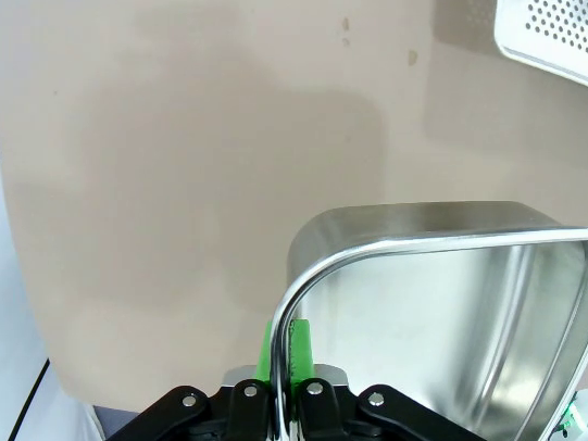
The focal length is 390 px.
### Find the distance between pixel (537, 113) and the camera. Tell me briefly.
Roughly 31 cm from the viewpoint.

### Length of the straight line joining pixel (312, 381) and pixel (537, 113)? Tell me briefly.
Approximately 33 cm.

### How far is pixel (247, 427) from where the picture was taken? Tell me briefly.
It's roughly 9 cm from the lens.

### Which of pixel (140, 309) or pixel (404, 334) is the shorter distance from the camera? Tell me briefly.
Closer: pixel (404, 334)

